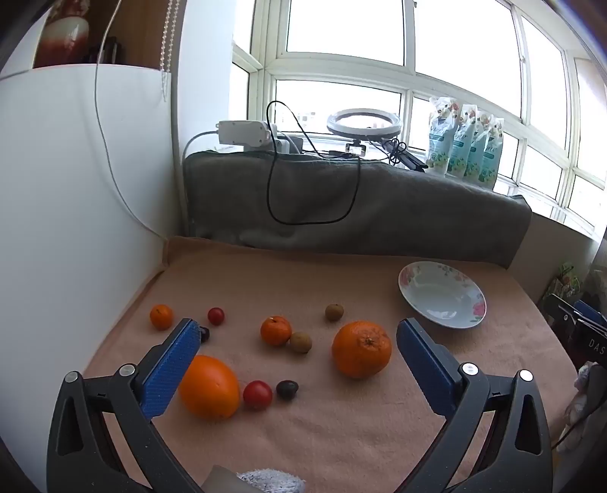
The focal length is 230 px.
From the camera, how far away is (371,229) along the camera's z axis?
0.417 metres

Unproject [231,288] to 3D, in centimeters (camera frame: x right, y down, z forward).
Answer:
(-11.4, 6.2, 37.9)

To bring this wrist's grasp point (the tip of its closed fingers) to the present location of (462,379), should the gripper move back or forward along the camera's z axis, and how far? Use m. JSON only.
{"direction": "back", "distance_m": 0.073}

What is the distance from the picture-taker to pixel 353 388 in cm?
23.5

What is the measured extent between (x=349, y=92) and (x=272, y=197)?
3.046 ft

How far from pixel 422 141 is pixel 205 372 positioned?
131.8cm

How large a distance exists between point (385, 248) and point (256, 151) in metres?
0.316

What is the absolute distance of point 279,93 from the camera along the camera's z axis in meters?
0.975

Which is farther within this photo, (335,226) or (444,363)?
(335,226)

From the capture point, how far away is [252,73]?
83.7cm

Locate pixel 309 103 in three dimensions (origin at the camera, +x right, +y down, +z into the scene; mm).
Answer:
(49, -744, 996)

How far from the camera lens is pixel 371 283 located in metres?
0.407

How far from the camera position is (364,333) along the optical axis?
0.248m

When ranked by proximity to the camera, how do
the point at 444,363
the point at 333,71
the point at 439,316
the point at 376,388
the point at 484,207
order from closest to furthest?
1. the point at 444,363
2. the point at 376,388
3. the point at 439,316
4. the point at 484,207
5. the point at 333,71

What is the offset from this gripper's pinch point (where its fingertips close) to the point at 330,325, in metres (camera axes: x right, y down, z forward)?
(0.045, 0.071, 0.195)

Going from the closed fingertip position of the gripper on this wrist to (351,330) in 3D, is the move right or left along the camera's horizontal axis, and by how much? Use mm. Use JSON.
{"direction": "right", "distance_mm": 61}

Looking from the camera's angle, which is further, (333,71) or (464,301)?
(333,71)

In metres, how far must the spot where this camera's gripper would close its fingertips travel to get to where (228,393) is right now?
0.131

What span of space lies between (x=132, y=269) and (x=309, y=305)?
302 mm

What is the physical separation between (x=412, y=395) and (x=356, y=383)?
0.240 feet

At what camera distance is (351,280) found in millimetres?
411

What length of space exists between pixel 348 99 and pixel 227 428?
1.269 metres

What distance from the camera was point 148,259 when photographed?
364mm

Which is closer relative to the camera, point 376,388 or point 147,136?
point 376,388

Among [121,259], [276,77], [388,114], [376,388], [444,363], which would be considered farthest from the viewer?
[276,77]

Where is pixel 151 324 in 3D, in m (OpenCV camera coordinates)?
(-0.226, 0.110, 0.291)

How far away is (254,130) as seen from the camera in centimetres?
38.0
